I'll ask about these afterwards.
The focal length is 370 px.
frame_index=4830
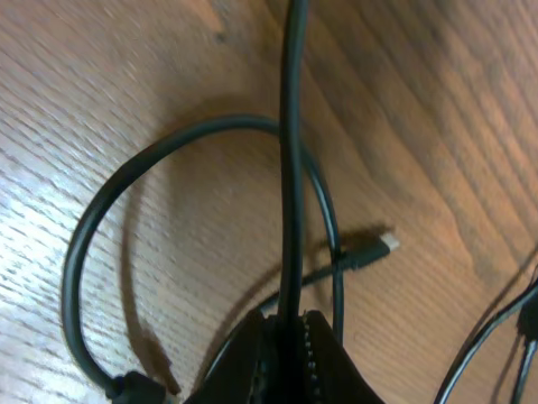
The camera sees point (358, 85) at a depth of 14.3 cm.
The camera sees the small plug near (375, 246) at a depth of 15.9 cm.
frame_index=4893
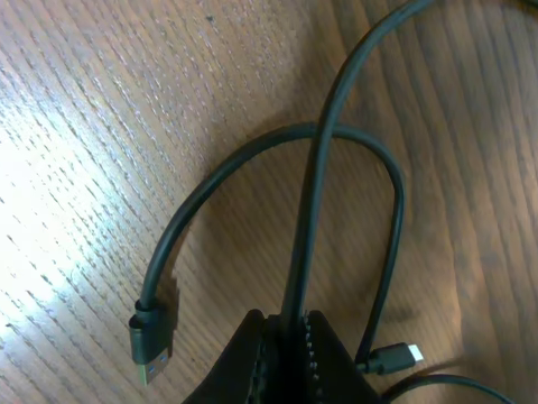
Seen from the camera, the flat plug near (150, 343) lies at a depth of 13.8 cm.
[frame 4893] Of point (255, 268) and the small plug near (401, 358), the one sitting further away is the small plug near (401, 358).
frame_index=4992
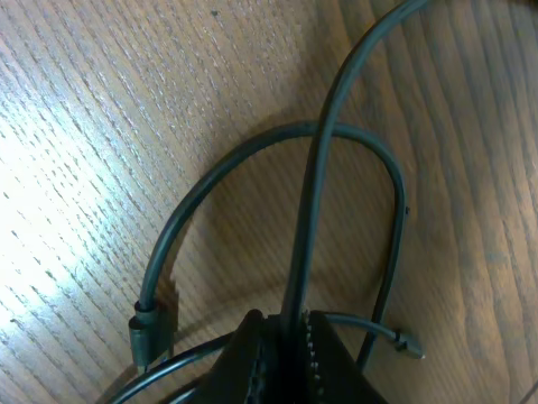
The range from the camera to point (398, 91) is 14.5 cm.
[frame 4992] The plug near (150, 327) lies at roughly 13.6 cm from the camera.
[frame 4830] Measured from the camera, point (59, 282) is 13.1 cm away.
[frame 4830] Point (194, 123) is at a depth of 13.0 cm.
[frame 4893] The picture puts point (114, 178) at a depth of 12.7 cm.
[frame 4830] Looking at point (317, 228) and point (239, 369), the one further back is point (317, 228).
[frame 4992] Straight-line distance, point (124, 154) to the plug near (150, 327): 6.3 cm.
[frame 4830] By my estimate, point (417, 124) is 15.4 cm from the camera.
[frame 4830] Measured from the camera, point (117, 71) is 12.0 cm away.
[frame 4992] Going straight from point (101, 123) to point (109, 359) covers 9.0 cm.
